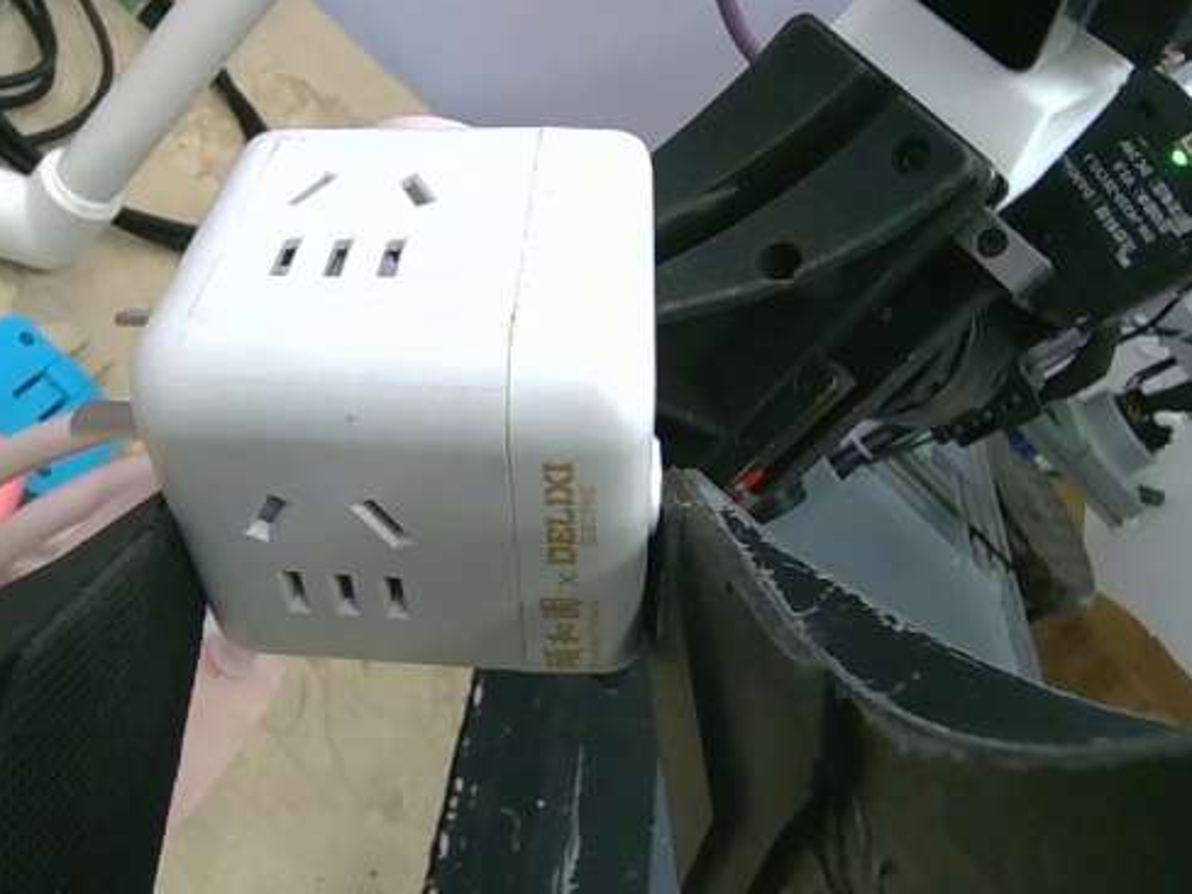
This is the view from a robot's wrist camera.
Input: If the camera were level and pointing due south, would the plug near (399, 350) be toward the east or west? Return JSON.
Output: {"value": "east"}
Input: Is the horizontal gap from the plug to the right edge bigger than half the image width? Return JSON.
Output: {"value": "yes"}
